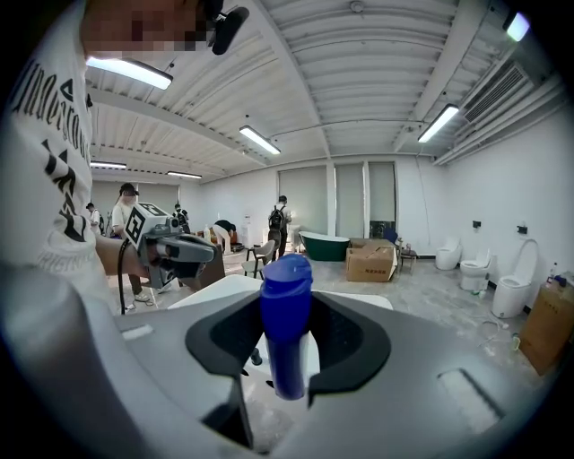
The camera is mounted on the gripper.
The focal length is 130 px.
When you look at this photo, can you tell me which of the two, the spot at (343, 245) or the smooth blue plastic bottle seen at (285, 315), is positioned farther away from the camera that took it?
The spot at (343, 245).
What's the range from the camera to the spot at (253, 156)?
342 centimetres.
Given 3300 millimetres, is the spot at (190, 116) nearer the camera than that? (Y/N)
Y.
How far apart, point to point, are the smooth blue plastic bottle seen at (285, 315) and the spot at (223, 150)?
410 centimetres.
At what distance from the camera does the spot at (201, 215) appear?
569 centimetres.
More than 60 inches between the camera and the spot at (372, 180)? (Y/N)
Y.
